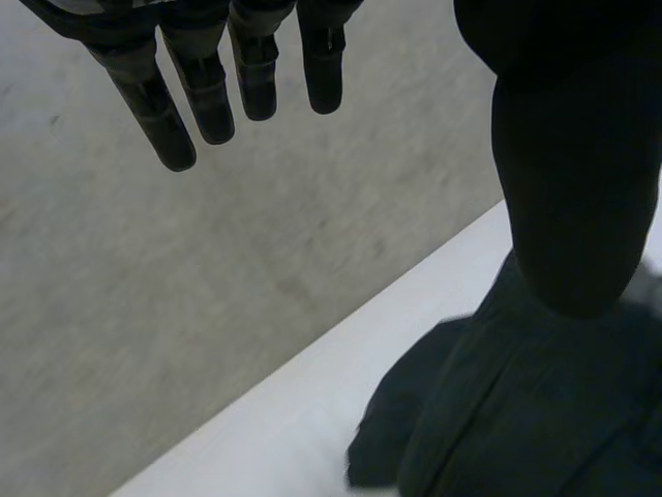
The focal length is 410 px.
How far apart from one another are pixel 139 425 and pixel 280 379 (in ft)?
0.716

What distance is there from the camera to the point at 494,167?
87.3 centimetres

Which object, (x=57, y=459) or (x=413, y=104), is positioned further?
(x=413, y=104)

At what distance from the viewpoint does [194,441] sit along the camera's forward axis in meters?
0.602

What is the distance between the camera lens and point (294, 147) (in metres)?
0.688

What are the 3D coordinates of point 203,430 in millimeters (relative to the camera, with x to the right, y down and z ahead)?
(-198, 274, 620)

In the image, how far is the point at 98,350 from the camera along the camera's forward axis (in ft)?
1.893

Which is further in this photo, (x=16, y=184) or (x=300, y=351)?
(x=300, y=351)

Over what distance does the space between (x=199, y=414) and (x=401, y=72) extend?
701 millimetres

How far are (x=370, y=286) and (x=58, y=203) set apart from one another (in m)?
0.508

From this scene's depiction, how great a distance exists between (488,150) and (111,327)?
0.782 m

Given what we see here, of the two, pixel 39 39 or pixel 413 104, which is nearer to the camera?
pixel 39 39

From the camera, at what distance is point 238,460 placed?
0.496 meters

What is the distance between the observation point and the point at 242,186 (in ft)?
2.148

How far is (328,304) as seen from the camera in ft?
2.366

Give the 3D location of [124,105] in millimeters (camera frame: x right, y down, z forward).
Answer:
(-300, -213, 583)

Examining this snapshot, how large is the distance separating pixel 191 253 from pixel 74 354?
0.694 ft

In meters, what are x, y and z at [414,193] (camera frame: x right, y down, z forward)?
(0.160, -0.114, 0.789)

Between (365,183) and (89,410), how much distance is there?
56.5 centimetres

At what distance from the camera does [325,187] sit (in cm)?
71.3

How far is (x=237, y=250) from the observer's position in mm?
654
